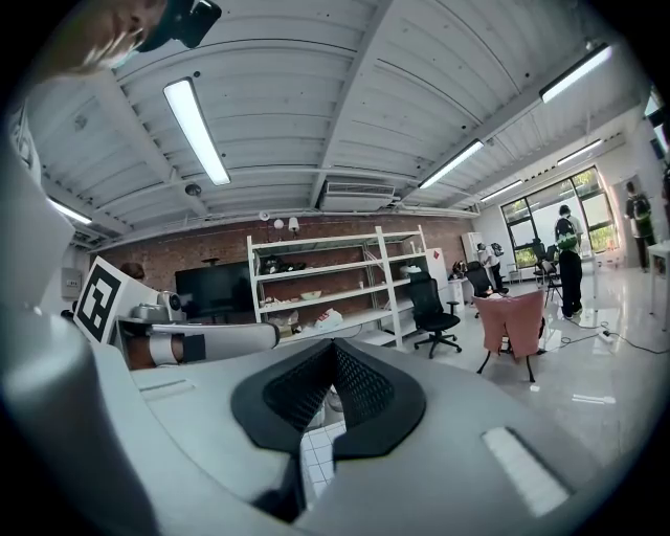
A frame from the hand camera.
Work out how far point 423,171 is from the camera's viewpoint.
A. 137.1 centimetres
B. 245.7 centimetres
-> B
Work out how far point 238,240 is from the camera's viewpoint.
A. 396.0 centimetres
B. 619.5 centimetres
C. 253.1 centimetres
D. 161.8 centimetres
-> C
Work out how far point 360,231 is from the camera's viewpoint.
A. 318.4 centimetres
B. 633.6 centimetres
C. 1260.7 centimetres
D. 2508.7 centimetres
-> A
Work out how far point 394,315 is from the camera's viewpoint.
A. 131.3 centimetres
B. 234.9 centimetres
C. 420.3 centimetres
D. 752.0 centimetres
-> B
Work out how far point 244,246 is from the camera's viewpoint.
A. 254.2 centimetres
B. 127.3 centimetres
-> A
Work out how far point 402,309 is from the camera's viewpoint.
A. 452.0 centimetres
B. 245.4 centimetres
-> B
